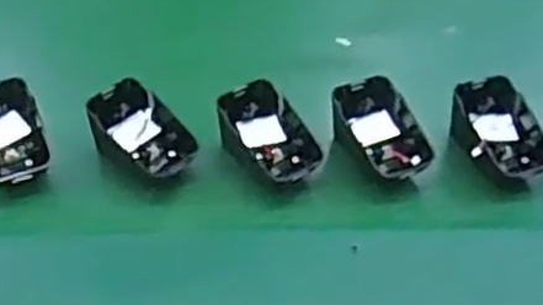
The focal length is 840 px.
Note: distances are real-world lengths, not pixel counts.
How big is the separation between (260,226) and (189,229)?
4.2 centimetres

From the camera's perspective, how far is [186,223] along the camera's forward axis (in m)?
0.50

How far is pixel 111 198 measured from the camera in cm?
51.0

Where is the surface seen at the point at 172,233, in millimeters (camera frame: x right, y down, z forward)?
(-58, 47, 492)

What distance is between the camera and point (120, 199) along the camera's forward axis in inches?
20.06

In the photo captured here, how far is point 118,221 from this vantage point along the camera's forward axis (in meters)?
0.50

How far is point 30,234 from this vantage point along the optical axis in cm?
48.6

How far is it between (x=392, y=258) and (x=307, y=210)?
0.06m

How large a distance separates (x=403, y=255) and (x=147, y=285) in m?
0.15

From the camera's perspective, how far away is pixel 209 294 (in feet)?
1.52

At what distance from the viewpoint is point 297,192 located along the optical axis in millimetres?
526

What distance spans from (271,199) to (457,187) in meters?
0.12

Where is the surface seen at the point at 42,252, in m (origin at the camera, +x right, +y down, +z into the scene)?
(-0.130, 0.057, 0.476)

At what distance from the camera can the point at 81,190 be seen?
517 mm

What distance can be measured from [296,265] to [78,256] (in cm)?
12.3

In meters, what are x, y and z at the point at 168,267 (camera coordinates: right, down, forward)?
(-0.058, 0.064, 0.474)

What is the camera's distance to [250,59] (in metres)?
0.89
